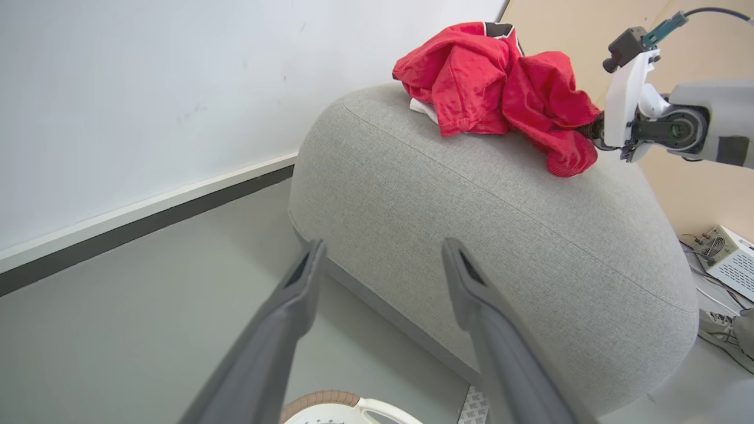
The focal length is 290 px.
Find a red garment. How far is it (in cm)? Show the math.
Position in the image: (496, 90)
Edges: (406, 56), (592, 120)
Span in the image = √((592 − 406)² + (120 − 56)²) = 197 px
True span ≈ 23.1 cm
Distance = focal length × true span / span in the image = 290 × 23.1 / 197 = 34.0 cm
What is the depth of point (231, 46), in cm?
43.8
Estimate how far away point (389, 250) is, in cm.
37.9
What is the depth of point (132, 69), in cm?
35.1
